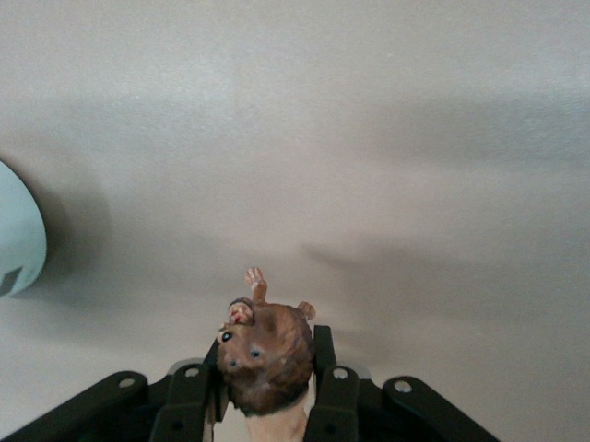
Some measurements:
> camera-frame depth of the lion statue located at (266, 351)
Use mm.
113 millimeters
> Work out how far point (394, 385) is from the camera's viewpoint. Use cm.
11.0 centimeters
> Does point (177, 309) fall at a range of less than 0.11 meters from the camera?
no
